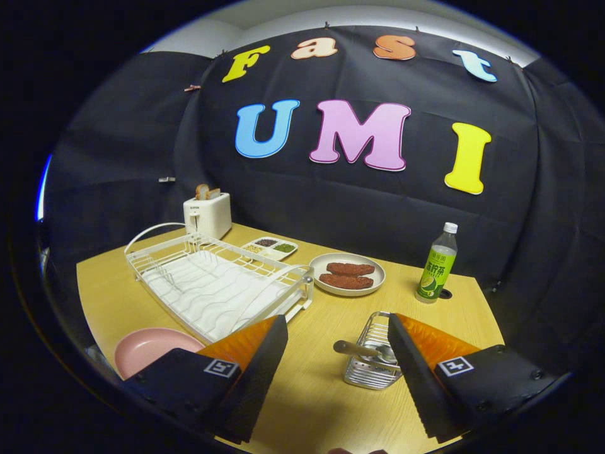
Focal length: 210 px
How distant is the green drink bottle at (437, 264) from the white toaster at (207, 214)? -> 621 millimeters
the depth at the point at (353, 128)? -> 608 millimeters
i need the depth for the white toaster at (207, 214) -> 577 millimeters
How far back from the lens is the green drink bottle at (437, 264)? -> 348 millimeters
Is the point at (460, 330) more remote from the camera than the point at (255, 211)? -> No
